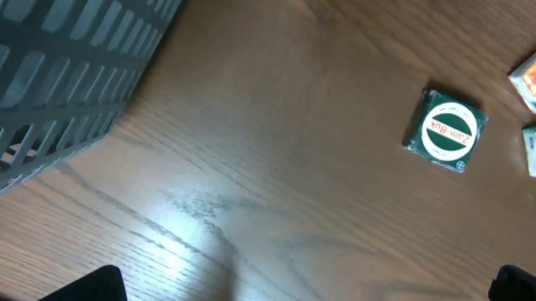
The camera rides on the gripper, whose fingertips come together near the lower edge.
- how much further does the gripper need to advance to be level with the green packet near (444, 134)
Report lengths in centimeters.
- Approx. 26 centimeters.
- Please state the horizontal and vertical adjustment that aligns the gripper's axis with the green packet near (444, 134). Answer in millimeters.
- Right 133 millimeters, then down 70 millimeters.
